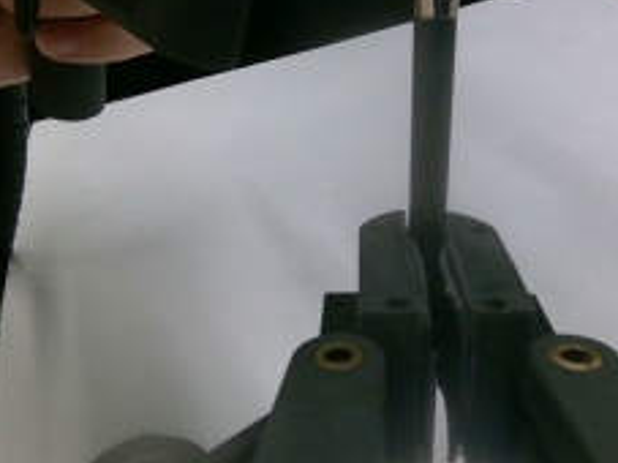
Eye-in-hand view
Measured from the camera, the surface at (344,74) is 44.8 cm away.
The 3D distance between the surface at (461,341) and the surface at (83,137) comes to 41.6 cm.
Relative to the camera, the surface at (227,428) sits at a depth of 21.9 cm.
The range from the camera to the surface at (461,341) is 7.7 cm.
